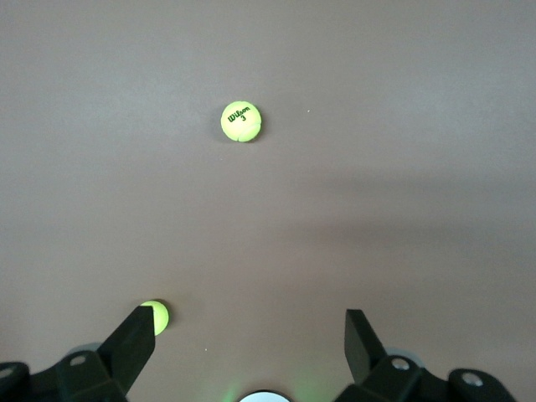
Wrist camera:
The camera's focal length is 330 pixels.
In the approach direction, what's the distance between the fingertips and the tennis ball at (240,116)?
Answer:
Something like 387 millimetres.
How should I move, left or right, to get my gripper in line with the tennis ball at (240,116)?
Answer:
Looks like left.
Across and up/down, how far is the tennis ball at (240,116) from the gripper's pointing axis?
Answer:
Move 40 millimetres to the left and 173 millimetres up.
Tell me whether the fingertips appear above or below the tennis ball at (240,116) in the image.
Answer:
In the image, the fingertips are below the tennis ball at (240,116).
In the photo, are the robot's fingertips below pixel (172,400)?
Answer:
No.
